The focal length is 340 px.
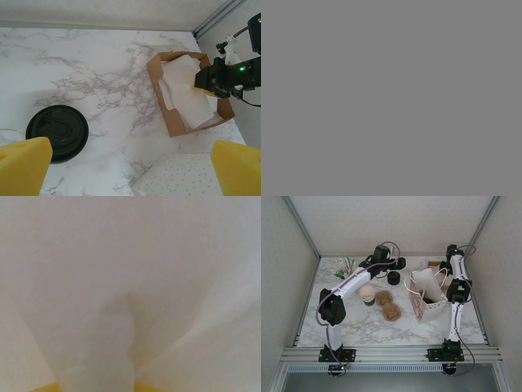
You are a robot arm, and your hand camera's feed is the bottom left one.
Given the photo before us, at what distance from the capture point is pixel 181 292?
104 millimetres

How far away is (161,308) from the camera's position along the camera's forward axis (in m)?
0.10

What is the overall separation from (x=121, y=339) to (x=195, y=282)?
28mm

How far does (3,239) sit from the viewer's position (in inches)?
3.81

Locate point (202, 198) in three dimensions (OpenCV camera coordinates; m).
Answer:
(0.020, -0.027, 0.096)

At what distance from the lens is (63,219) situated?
0.10 metres

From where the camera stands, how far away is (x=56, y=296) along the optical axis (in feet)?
0.34

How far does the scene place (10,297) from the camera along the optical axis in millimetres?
104

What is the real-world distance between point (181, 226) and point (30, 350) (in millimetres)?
63

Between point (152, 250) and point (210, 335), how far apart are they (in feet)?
0.11

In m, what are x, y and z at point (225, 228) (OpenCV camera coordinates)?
(0.027, -0.019, 0.099)

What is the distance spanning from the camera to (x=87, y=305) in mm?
102

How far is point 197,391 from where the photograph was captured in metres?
0.12

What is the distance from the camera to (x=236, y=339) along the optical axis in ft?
0.36

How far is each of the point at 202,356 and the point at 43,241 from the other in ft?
0.20

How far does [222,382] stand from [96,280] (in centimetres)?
5.4

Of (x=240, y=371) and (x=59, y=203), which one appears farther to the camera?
(x=240, y=371)

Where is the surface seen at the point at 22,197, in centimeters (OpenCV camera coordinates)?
(-3.1, -2.8, 9.3)
